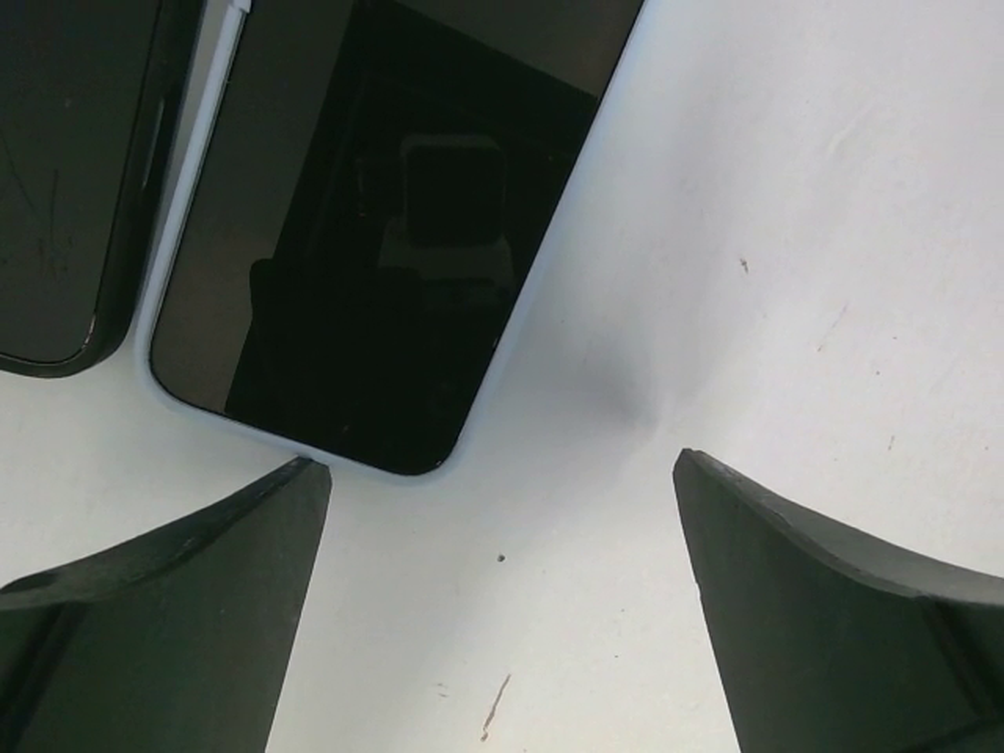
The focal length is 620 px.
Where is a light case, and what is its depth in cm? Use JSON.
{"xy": [369, 236], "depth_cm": 12.8}
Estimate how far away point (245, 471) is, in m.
0.145
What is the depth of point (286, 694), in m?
0.167
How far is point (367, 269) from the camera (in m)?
0.130
